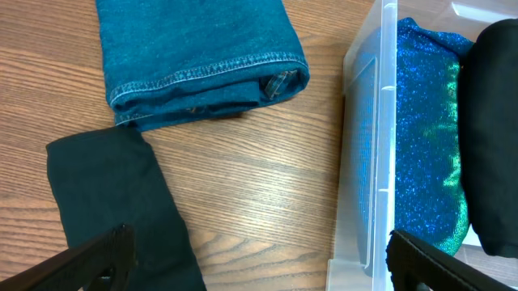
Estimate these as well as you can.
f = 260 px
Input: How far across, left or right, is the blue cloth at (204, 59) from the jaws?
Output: 0.055 m left
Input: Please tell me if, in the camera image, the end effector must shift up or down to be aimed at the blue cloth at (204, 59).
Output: Up
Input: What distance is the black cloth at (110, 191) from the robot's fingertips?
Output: 0.213 m
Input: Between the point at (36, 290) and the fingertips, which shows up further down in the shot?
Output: The point at (36, 290)
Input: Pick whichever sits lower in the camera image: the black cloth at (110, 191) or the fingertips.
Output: The fingertips
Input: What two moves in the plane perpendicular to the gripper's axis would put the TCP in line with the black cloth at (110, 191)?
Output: 0.144 m left; 0.078 m down
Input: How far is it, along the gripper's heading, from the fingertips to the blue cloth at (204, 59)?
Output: 0.201 m
